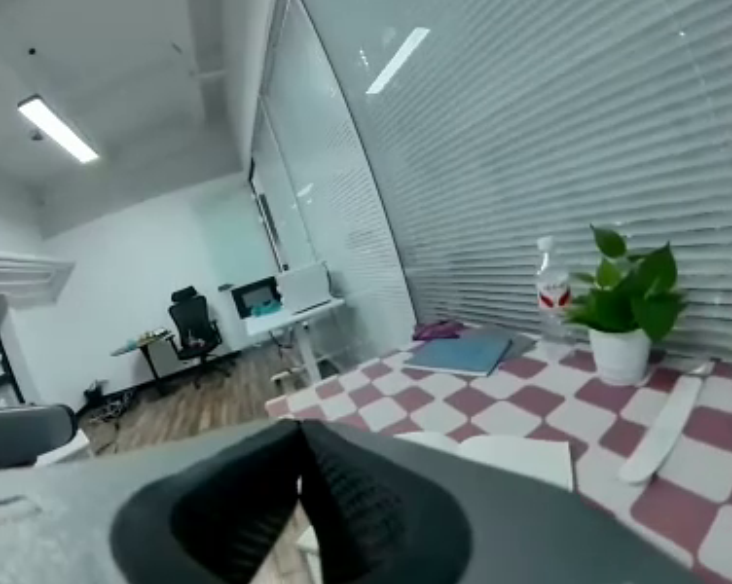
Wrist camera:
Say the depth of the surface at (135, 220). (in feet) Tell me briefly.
Depth: 10.0ft.
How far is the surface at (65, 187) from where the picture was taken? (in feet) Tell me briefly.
Close to 8.5ft.
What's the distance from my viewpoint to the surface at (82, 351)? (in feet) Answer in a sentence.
I'd estimate 9.2ft.
